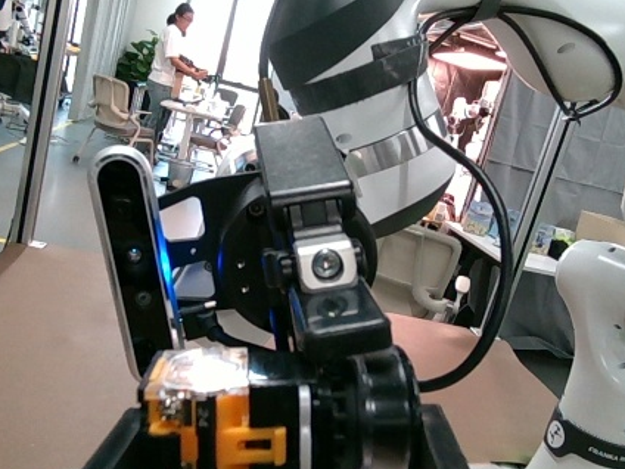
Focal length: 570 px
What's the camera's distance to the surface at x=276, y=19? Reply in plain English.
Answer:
The surface at x=276, y=19 sits 35.8 cm from the camera.
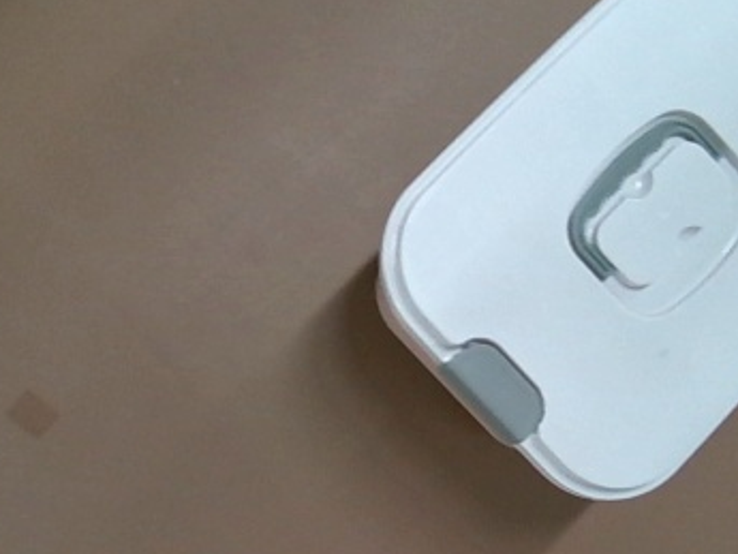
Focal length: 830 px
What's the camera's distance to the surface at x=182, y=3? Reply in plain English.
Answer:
The surface at x=182, y=3 sits 63.8 cm from the camera.
